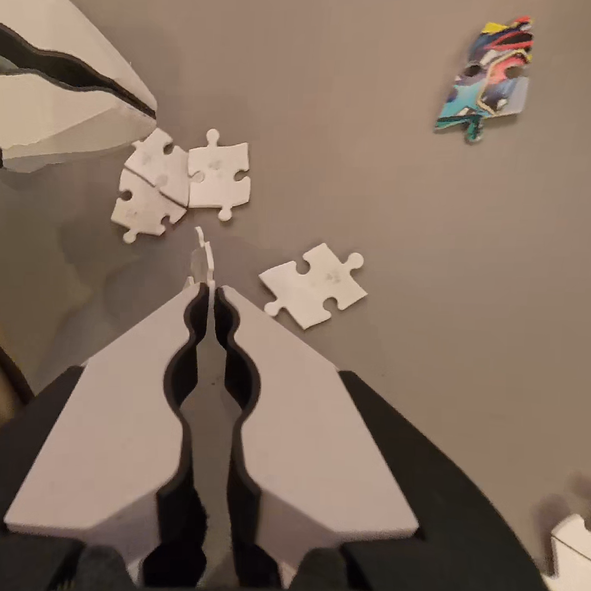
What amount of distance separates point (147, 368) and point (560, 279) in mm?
132

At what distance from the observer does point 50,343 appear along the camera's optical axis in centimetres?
18.8

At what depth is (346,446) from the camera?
0.258 ft

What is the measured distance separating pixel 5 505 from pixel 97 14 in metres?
0.264

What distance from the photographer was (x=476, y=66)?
175mm

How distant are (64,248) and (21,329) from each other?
4.7 centimetres

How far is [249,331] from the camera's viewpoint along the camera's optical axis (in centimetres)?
10.7

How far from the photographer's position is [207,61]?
208 mm

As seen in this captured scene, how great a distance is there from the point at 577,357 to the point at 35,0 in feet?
0.649

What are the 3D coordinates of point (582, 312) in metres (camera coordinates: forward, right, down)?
(0.152, 0.083, 0.007)

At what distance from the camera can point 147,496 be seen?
62mm

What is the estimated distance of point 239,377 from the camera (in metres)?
0.102

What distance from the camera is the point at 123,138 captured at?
0.482 feet

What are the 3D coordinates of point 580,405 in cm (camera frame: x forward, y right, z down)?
(14.5, 8.0, 3.5)

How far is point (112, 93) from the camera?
0.141 m

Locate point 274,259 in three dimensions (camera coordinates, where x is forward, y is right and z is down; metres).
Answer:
(0.176, -0.012, -0.013)
